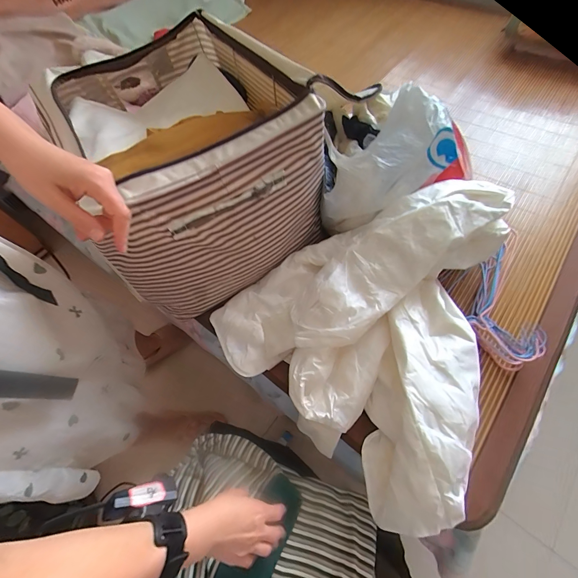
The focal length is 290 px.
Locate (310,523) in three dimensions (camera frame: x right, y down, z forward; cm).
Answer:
(3.7, 40.4, 49.7)

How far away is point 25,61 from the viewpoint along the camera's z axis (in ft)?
3.858

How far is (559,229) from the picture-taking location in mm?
736

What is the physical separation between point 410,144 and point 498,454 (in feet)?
1.968

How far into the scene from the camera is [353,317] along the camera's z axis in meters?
0.492

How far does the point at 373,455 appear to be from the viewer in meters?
0.480

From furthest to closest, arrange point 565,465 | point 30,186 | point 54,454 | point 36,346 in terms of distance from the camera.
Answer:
point 565,465 → point 54,454 → point 36,346 → point 30,186

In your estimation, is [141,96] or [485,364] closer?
[485,364]

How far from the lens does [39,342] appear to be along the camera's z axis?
1.400ft

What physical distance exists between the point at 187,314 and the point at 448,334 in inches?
19.87

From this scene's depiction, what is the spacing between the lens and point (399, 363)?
0.443 metres

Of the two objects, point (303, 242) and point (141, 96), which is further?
point (141, 96)

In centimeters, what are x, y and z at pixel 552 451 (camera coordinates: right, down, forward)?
(106.6, 66.0, 117.2)

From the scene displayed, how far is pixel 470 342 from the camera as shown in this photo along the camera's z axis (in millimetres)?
467

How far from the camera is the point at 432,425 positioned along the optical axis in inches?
15.60

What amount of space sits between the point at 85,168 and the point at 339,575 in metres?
0.657

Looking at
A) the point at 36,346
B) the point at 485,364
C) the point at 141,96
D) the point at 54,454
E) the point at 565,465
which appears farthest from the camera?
the point at 565,465

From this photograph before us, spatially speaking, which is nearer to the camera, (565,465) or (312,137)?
(312,137)

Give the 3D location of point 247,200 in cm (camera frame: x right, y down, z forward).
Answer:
(-6.6, -14.1, 45.9)

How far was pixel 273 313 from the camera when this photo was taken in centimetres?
59.1

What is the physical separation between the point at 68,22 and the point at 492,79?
68.19 inches

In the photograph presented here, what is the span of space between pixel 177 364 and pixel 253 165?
49.40 inches

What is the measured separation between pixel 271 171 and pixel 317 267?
21.4 cm
